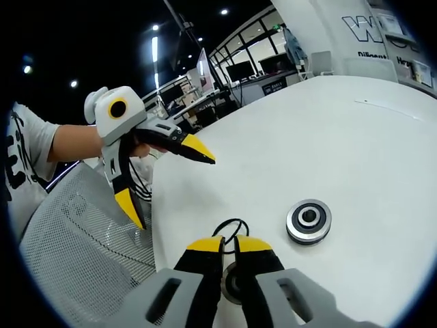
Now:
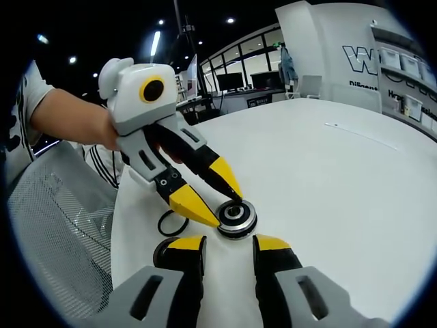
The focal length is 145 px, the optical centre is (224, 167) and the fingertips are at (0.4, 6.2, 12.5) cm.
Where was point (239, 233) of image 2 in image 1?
[314, 241]
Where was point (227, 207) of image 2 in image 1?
[300, 211]
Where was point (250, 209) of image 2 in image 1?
[323, 212]
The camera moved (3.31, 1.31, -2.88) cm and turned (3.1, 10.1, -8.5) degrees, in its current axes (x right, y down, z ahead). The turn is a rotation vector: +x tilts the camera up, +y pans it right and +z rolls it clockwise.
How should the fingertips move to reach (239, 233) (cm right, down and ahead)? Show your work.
Same point in image 1: (314, 241)
Lens distortion: too large to triangulate
Estimated depth ~ 12.4 cm
Right of the camera ~ 1.4 cm
Down from the camera ~ 6.1 cm
Offset = (right, down, depth) - fingertips = (1.4, 6.1, 12.4) - (0.4, 6.2, 12.5) = (1.0, -0.1, -0.1) cm
Between the fingers? yes
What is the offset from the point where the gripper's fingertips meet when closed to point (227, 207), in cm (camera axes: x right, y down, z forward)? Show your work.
Same point in image 1: (300, 211)
Lens distortion: too large to triangulate
Estimated depth ~ 14.4 cm
Right of the camera = (x - centre x) * depth / focal length = (227 - 224) * 14.4 / 145 = 0.3 cm
Down from the camera = (y - centre y) * depth / focal length = (207 - 167) * 14.4 / 145 = 4.0 cm
Offset = (right, down, depth) - fingertips = (0.3, 4.0, 14.4) - (0.4, 6.2, 12.5) = (-0.1, -2.2, 1.9) cm
Between the fingers? no
